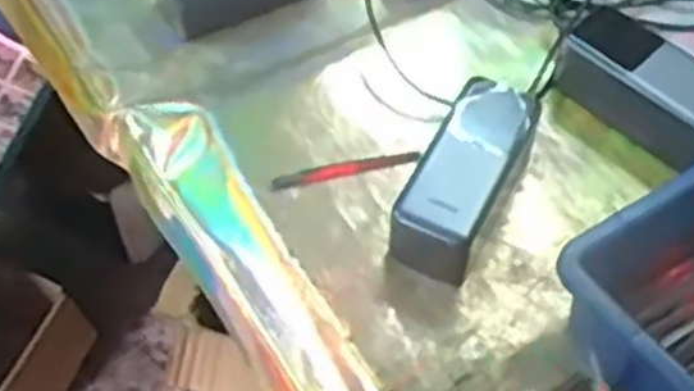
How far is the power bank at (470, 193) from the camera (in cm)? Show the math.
Edges: (505, 85), (415, 271)
Actual size ~ 13.3 cm
Apparent size = sqrt((505 - 415)**2 + (271 - 85)**2) = 207 px
Focal length ~ 980 px
Distance = focal length * actual size / apparent size = 980 * 13.3 / 207 = 63.0 cm
